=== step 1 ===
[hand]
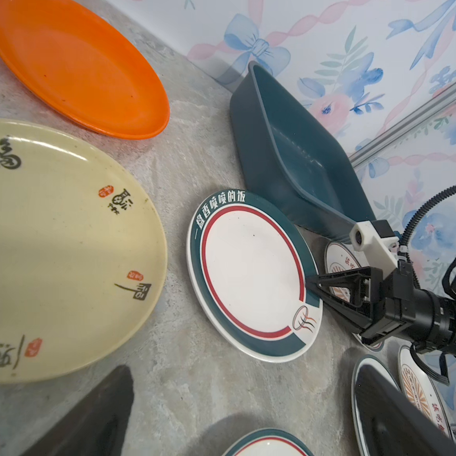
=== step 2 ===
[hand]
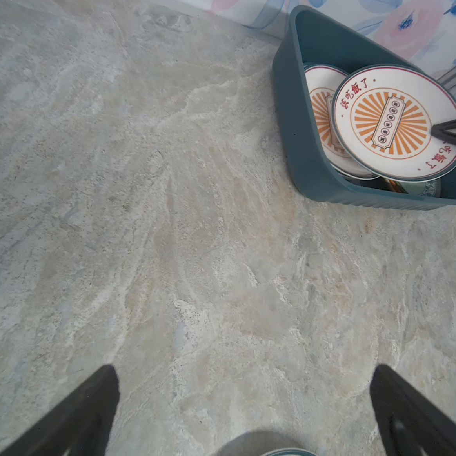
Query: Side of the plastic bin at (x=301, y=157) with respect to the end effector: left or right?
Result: Relative to the gripper, the plastic bin at (x=301, y=157) is on the right.
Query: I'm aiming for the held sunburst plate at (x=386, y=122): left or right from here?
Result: In the photo, the held sunburst plate at (x=386, y=122) is found to the right of the gripper.
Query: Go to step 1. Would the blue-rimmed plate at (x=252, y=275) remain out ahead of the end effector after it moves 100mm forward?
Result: yes
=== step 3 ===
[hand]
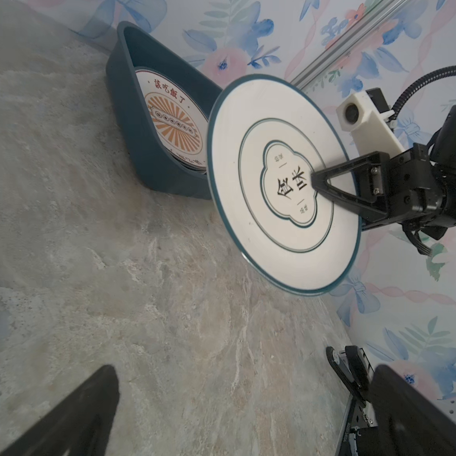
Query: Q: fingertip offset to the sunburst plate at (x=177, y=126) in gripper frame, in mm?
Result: The gripper-frame move from the fingertips to the sunburst plate at (x=177, y=126) is 113mm to the left, 31mm up and 407mm forward.
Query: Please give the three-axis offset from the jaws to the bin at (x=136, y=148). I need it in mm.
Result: Along the gripper's own axes, the bin at (x=136, y=148) is offset from the fingertips by 141mm to the left, 20mm up and 291mm forward.
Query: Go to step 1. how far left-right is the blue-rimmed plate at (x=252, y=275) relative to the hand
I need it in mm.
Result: The lateral move that lines the hand up with the blue-rimmed plate at (x=252, y=275) is 8mm to the right.
